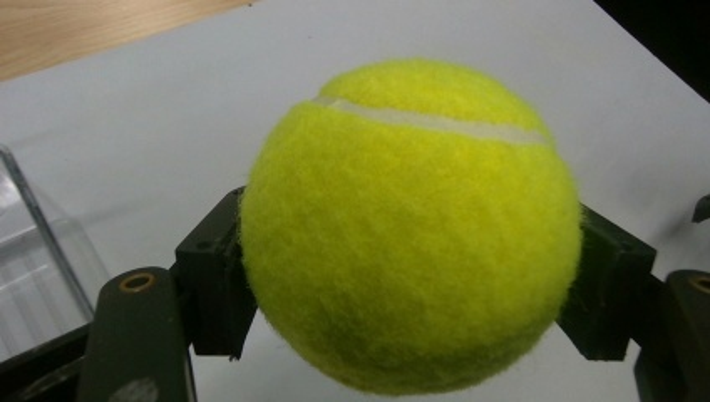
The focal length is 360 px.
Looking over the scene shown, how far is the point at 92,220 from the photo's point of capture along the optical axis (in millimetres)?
211

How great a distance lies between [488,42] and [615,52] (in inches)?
6.76

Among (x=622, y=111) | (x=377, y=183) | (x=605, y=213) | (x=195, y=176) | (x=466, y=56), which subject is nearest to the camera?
(x=377, y=183)

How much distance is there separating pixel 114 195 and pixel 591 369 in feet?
1.09

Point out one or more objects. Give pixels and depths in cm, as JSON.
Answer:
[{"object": "ball", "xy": [411, 226], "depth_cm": 4.1}]

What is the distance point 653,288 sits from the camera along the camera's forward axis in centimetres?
7.0

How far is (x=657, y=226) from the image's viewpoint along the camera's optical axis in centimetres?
32.1

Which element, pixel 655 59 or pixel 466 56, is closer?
pixel 466 56

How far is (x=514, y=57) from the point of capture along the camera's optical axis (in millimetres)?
366

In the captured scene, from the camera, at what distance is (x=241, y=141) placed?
0.829ft

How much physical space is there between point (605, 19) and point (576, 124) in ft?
0.63

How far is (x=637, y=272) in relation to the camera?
0.07 metres

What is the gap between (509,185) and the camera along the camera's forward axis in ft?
0.14

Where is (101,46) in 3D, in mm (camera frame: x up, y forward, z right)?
(112, 261, -184)

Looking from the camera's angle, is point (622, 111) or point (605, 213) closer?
point (605, 213)

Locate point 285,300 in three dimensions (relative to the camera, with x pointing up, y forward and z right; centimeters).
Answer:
(-1.3, 4.9, -0.9)

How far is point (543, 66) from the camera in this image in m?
0.37
